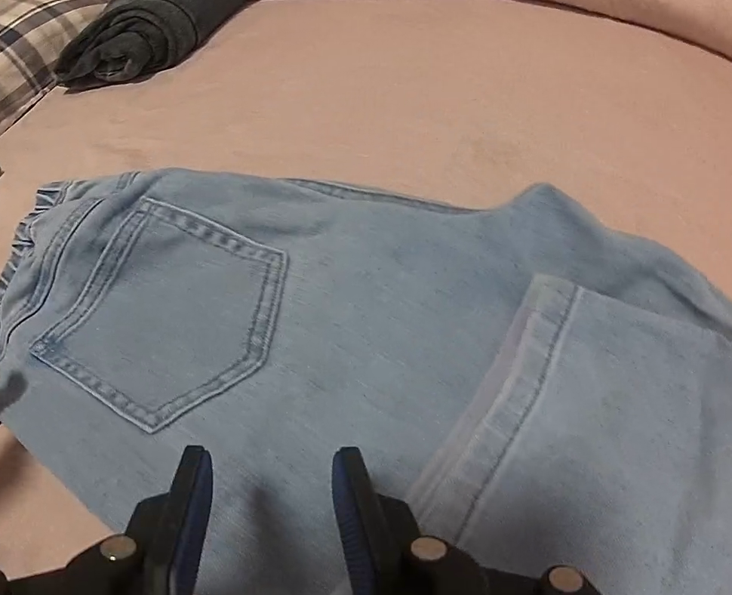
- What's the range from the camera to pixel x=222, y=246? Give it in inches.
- 8.3 in.
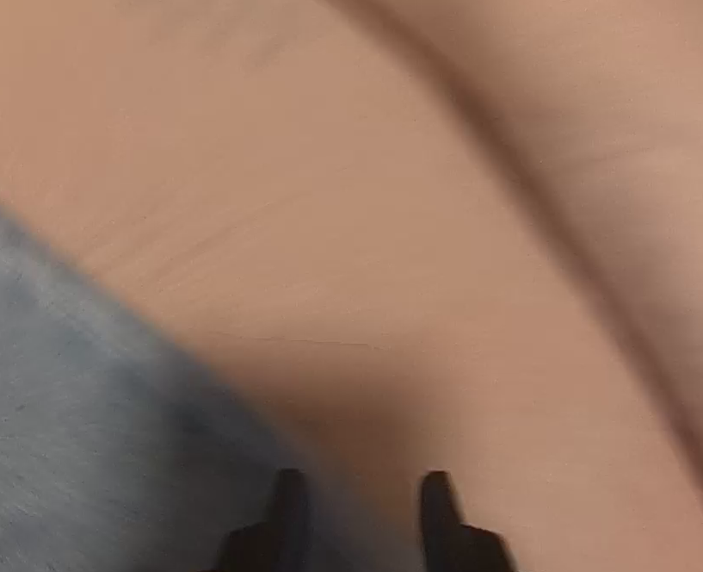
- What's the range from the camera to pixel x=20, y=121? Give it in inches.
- 5.1 in.
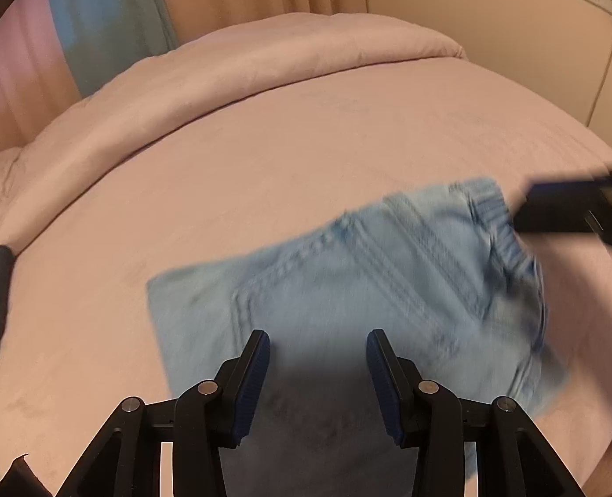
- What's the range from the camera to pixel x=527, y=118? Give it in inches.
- 11.4 in.
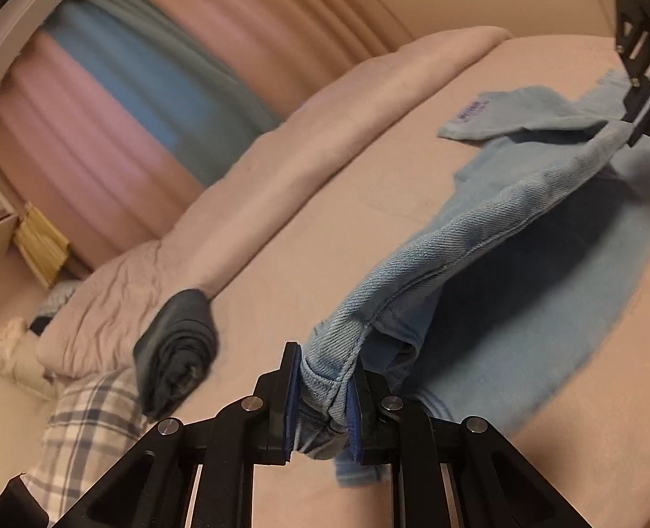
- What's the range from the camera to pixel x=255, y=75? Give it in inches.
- 40.9 in.
